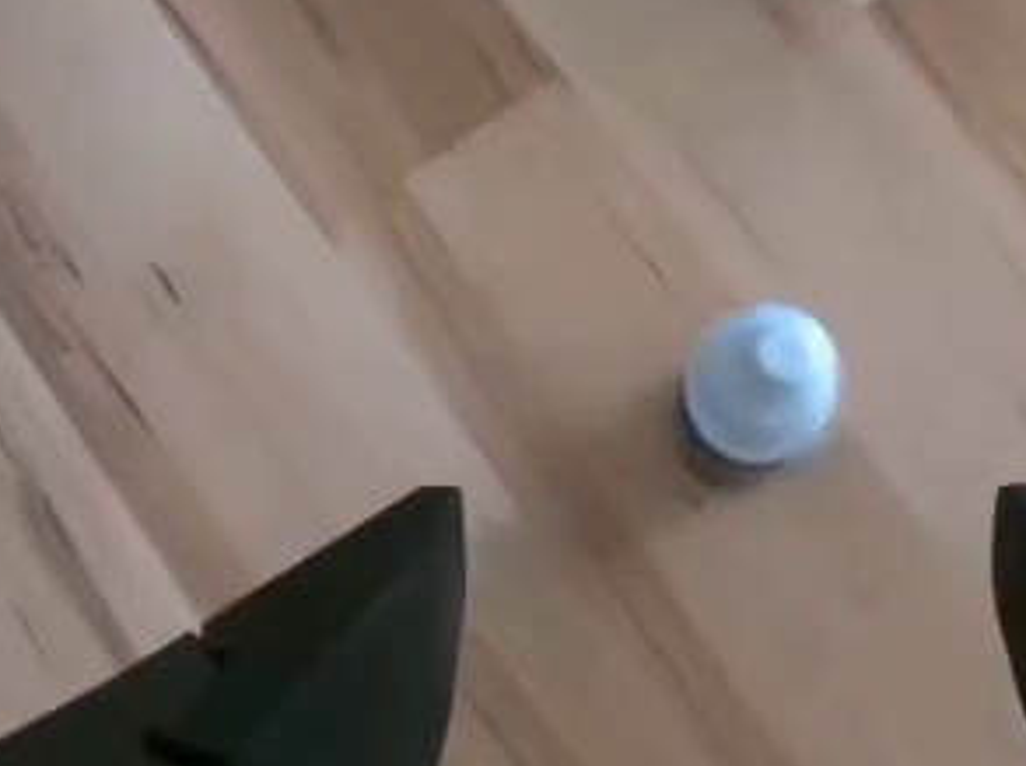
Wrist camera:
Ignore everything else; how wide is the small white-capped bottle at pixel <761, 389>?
The small white-capped bottle at pixel <761, 389>: about 1.8 cm.
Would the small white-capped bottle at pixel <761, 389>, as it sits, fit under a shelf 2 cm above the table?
No.
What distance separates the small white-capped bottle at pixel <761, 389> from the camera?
Depth: 12.3 cm.
